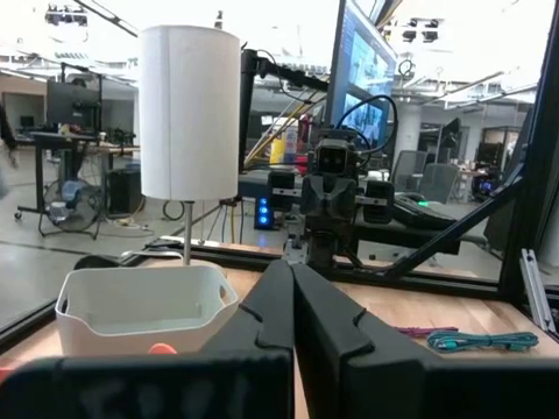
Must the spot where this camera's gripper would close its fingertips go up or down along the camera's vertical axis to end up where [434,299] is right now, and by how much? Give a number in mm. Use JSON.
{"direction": "down", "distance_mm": 108}

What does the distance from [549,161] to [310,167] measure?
44.8cm

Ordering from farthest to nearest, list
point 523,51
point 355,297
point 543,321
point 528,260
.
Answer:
1. point 523,51
2. point 528,260
3. point 543,321
4. point 355,297

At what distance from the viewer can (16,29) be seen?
13.920 ft

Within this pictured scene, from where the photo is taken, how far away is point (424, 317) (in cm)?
48.7

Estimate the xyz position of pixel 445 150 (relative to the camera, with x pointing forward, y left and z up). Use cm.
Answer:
(413.0, -177.7, 63.1)

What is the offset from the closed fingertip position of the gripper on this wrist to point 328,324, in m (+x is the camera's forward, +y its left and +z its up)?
(-0.039, -0.005, -0.001)

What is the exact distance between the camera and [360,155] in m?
0.530

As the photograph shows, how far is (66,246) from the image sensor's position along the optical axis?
9.061 ft

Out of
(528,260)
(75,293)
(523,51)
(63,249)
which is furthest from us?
(523,51)

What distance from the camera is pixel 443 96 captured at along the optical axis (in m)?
4.248

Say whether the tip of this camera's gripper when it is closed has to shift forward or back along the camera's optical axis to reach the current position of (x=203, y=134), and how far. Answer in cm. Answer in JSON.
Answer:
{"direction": "forward", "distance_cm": 42.3}

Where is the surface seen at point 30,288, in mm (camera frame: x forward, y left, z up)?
(2114, 1455, -460)

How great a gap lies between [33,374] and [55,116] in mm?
4042

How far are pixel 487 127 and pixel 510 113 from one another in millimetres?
274

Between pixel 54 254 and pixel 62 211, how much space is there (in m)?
0.867

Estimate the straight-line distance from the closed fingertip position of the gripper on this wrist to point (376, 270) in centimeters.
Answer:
52.1

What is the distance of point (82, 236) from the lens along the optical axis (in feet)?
9.773

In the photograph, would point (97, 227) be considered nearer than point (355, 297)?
No

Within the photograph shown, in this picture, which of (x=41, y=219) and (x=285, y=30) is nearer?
(x=41, y=219)

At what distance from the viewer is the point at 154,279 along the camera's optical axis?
433 millimetres

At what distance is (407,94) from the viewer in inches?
167.38

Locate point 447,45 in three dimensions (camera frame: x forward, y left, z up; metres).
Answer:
(4.096, -1.789, 1.744)

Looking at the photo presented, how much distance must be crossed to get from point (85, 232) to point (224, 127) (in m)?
2.966

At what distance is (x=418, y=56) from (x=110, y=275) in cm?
442.3

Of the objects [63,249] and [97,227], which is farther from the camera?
[97,227]

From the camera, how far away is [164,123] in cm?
52.3
